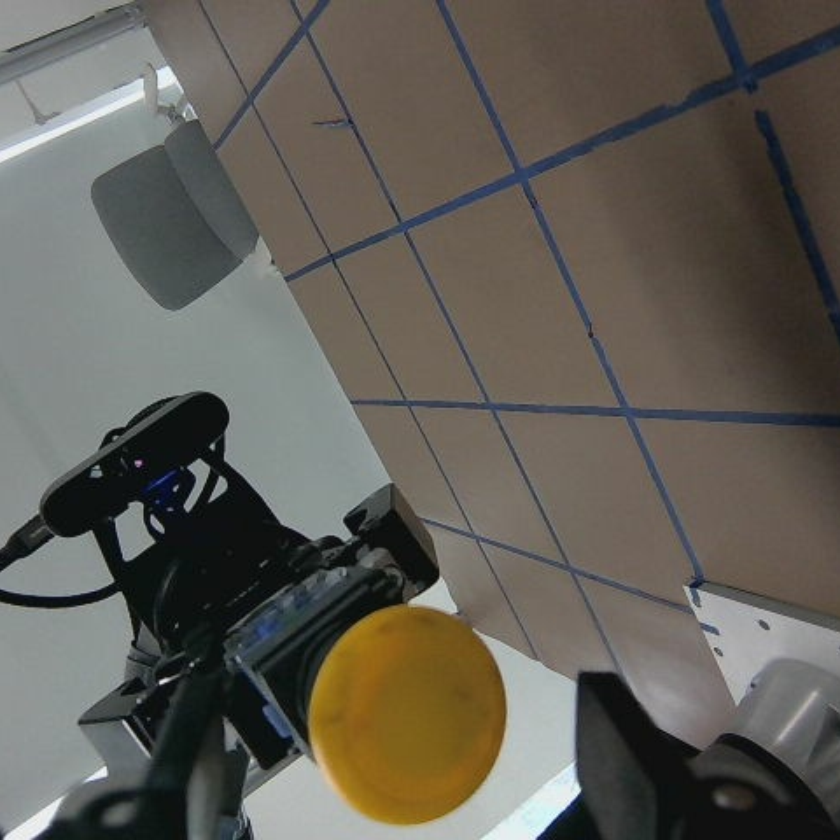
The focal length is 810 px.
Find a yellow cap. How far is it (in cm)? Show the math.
Position in the image: (408, 709)
Endpoints: (334, 787), (481, 640)
Apparent size = √((481 - 334)² + (787 - 640)²) = 208 px
Real size ≈ 4.0 cm
Depth = focal length × real size / apparent size = 810 × 4.0 / 208 = 15.6 cm
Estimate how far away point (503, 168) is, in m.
0.724
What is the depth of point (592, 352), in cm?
75.6
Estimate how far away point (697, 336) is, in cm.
63.0
